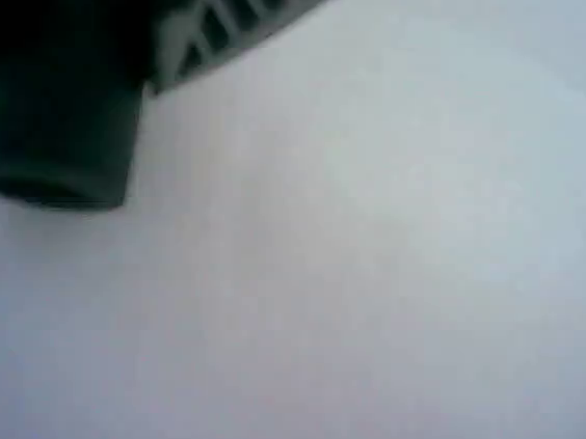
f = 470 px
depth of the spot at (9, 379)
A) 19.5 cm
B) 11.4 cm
A) 19.5 cm
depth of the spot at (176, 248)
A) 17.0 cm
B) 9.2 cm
A) 17.0 cm
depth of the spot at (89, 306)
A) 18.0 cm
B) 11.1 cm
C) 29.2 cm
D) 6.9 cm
A) 18.0 cm
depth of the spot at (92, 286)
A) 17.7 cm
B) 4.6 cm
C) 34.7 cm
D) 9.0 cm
A) 17.7 cm
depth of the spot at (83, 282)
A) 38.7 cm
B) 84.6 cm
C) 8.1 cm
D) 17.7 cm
D) 17.7 cm
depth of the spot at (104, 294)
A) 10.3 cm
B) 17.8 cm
B) 17.8 cm
